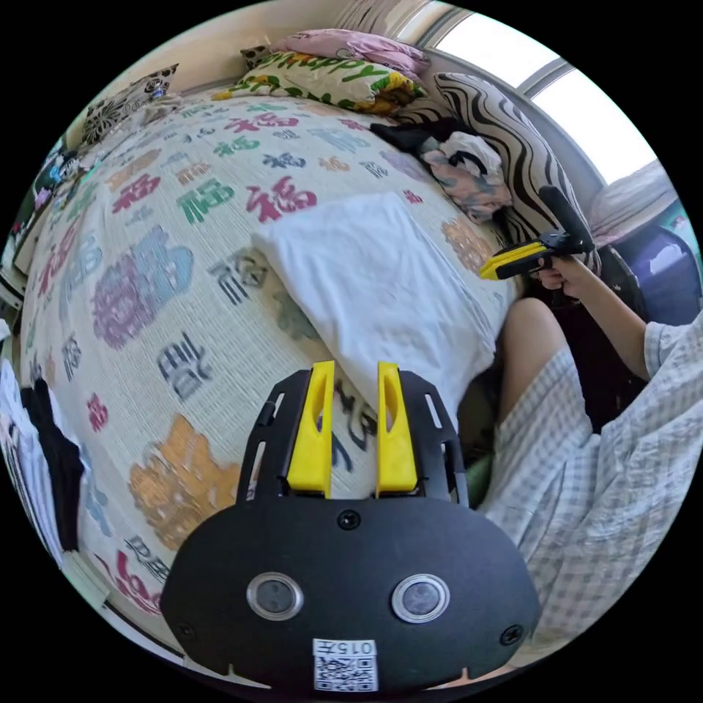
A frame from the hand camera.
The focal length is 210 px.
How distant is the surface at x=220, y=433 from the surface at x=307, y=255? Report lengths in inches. Approximately 9.7 inches
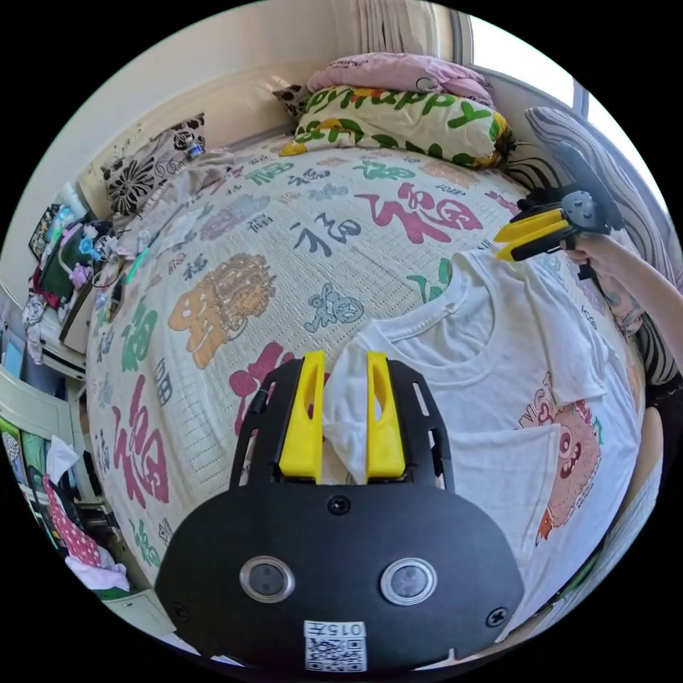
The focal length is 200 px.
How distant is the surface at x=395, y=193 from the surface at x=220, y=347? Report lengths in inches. Approximately 16.9 inches
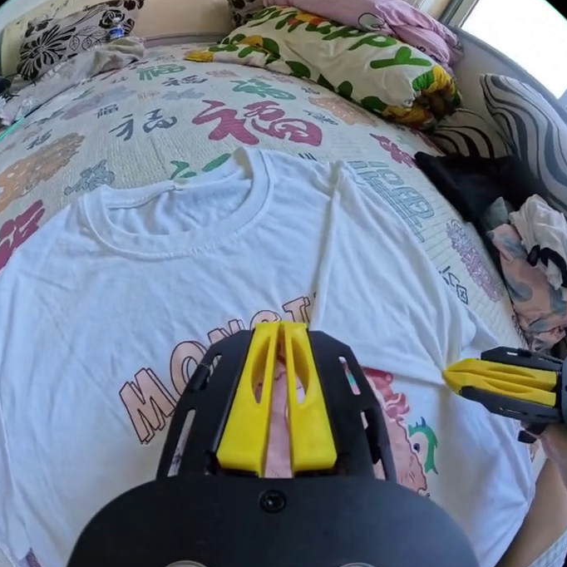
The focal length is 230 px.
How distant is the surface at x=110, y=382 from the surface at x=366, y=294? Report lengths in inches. Approximately 9.3 inches
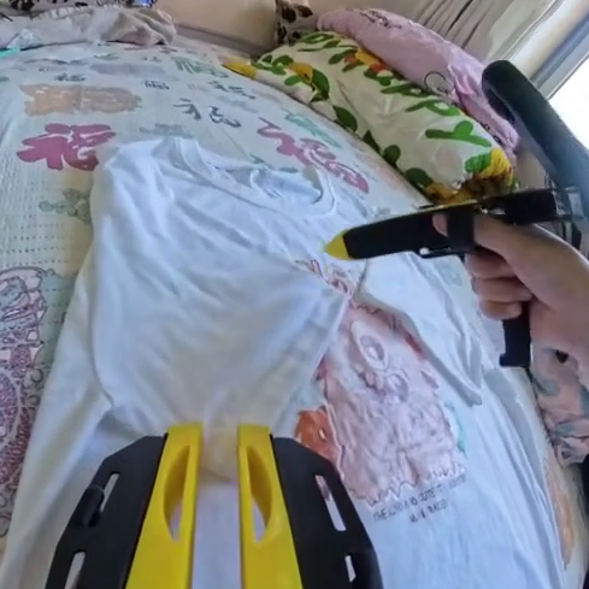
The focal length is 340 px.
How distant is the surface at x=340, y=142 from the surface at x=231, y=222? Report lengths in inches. Approximately 24.2 inches
